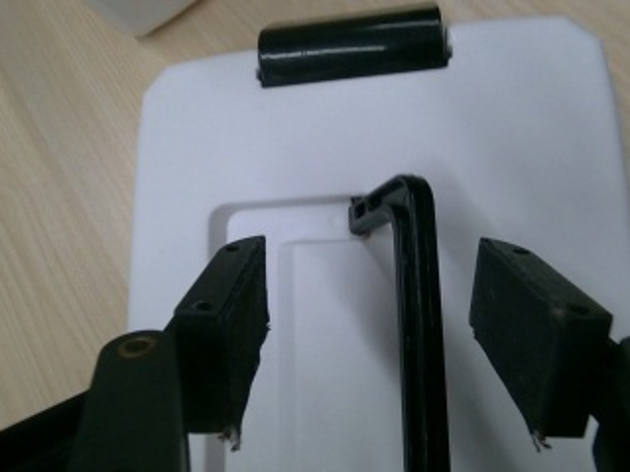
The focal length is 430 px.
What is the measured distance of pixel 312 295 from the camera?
0.148 meters

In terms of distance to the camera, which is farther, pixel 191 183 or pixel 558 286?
pixel 191 183

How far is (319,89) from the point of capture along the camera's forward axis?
0.518 feet

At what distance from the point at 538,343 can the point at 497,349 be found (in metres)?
0.015

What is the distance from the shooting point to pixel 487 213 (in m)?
0.144

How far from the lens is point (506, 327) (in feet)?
0.275

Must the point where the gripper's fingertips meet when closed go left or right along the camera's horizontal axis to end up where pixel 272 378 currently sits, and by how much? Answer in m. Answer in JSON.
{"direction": "left", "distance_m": 0.027}

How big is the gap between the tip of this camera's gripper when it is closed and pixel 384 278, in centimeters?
3.5

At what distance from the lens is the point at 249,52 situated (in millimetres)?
166

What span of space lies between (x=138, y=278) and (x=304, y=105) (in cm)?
9.0

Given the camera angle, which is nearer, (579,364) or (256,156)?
(579,364)

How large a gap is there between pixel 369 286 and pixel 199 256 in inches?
2.48

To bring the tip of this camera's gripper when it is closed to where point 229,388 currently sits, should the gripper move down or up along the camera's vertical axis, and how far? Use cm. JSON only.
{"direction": "down", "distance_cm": 1.9}

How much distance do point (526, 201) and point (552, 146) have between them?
2.1 cm

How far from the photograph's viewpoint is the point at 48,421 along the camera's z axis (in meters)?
0.063

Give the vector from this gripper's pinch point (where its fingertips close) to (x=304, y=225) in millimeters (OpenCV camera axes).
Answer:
(-16, -10, 43)

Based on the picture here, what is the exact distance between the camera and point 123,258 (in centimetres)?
19.5

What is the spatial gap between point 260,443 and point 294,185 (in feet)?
0.294

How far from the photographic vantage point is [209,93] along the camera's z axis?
0.548 ft

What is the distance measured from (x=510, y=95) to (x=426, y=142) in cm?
3.4

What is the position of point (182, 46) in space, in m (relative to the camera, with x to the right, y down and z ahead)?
(-0.063, -0.090, 0.204)

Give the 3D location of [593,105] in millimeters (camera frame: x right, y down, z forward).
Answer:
(96, -45, 143)

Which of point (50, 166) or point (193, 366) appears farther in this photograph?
point (50, 166)

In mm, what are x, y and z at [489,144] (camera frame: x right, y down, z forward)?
(61, -32, 147)

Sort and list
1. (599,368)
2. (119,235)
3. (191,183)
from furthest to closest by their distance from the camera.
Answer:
1. (119,235)
2. (191,183)
3. (599,368)

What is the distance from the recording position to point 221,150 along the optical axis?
0.533 feet

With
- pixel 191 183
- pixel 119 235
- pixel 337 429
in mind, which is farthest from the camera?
pixel 119 235
